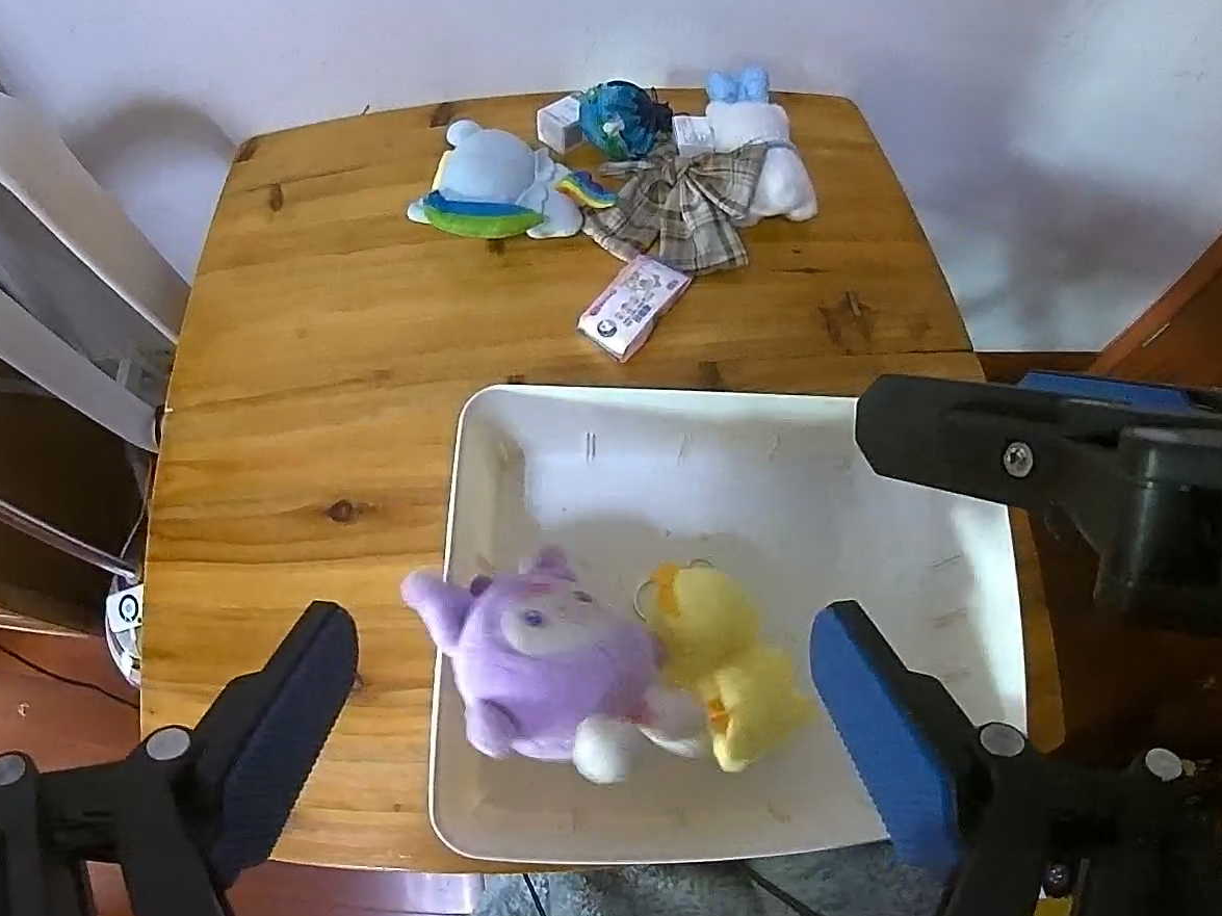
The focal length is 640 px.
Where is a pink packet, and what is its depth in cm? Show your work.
Position in the image: (635, 310)
Edges: (608, 283), (657, 323)
Span in the image = sqrt((657 - 608)**2 + (323 - 283)**2) = 63 px
Real span ~ 4.5 cm
Distance = focal length * real span / span in the image = 640 * 4.5 / 63 = 45.7 cm
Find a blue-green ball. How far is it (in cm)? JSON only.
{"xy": [623, 118], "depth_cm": 47.2}
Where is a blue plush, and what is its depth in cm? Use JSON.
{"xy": [493, 185], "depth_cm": 42.9}
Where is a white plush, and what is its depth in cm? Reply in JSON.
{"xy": [776, 167], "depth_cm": 44.4}
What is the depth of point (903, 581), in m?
0.361
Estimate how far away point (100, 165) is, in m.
0.490
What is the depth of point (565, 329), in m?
0.435
